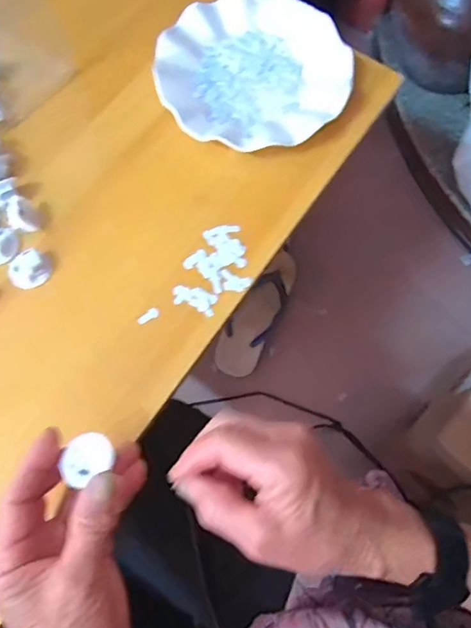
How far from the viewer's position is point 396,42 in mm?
1009

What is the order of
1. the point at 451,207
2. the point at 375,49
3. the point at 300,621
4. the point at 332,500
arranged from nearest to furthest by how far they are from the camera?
the point at 332,500
the point at 300,621
the point at 451,207
the point at 375,49

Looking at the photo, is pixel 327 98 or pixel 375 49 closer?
pixel 327 98

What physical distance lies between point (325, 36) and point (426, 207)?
62.7 centimetres

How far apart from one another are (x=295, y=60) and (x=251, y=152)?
0.122 meters

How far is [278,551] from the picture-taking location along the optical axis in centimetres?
29.2

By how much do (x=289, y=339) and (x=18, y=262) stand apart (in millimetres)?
590

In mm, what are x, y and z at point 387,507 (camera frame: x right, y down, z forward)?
(96, 123, 328)

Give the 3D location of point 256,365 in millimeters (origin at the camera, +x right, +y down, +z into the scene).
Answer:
(37, 90, 913)

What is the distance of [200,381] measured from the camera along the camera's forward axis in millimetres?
912

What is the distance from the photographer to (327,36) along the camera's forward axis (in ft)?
1.627

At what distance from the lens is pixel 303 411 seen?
36.34 inches

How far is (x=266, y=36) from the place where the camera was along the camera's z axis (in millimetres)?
510

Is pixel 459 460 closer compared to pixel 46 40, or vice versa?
pixel 46 40

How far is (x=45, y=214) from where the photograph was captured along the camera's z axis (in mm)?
452

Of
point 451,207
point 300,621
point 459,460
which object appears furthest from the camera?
point 451,207

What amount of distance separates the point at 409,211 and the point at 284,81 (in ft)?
1.890

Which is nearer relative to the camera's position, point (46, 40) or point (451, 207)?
point (46, 40)

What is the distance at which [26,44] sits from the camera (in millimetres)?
511

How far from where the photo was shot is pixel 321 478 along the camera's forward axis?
0.299 meters

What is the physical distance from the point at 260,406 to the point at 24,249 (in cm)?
57.2

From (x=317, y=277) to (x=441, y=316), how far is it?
0.253 metres

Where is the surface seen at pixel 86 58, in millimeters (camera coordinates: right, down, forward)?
(-153, -263, 519)
